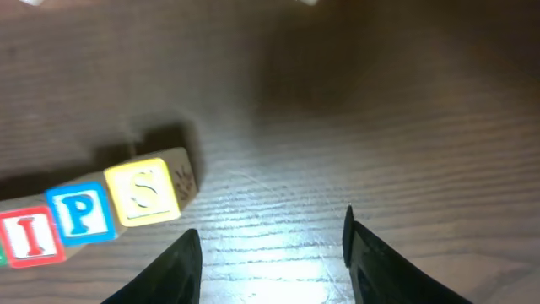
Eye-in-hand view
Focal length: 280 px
How far sideways must you move the gripper to be aligned with the yellow-faced cube at (x=139, y=182)? Use millimetres.
Answer: left by 60
Determine the left-right offset of the pale-sided cube at (x=29, y=233) from the fingertips. Use millimetres.
Answer: left by 119
Quick one: depth of the pale-sided cube at (x=29, y=233)? Use millimetres. Digits only.
Answer: 136
Along the gripper's pointing direction, how far is the fingertip plane from the yellow-faced cube at (x=139, y=182)? Use millimetres. Digits only.
Answer: 38
